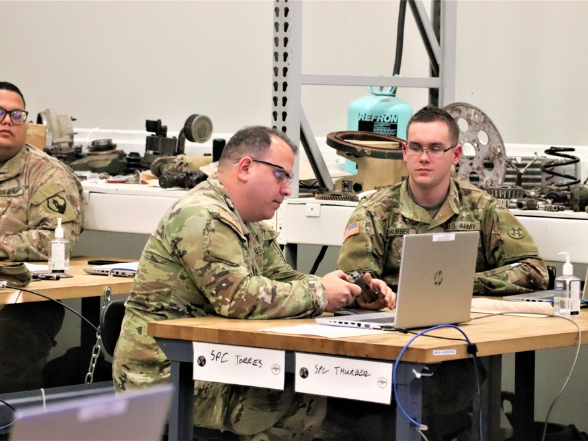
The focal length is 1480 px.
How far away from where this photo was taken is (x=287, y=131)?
674 centimetres

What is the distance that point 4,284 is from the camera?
17.2ft

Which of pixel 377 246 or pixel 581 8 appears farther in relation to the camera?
pixel 581 8

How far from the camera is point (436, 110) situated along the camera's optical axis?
5.62m

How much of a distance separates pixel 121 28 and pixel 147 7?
28cm

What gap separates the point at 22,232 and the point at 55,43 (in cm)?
468

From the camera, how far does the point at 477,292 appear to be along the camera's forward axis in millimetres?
5404

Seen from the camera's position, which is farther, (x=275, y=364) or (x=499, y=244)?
(x=499, y=244)

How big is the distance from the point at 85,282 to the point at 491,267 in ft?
5.14

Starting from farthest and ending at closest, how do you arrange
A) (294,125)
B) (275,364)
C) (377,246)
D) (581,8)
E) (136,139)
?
(136,139) > (581,8) > (294,125) > (377,246) > (275,364)

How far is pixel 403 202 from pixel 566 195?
104 centimetres

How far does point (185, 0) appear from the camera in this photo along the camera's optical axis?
10.1 metres

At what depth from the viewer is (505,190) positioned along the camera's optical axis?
641cm

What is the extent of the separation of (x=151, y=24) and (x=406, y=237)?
6.79 meters

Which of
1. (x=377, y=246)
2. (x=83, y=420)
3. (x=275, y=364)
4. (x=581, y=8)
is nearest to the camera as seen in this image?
(x=83, y=420)

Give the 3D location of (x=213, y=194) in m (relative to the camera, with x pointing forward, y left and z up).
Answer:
(4.40, 0.24, 0.08)

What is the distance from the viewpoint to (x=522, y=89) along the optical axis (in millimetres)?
8571

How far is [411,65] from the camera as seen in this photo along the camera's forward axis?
9.11 m

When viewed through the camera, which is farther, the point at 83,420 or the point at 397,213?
the point at 397,213

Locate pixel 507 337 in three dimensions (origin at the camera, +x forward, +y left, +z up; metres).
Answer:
(3.82, -0.55, -0.30)

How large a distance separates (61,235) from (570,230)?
2.04 metres

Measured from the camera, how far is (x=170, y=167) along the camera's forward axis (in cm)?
753

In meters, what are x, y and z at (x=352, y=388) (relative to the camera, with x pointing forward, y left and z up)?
(3.61, -0.14, -0.41)
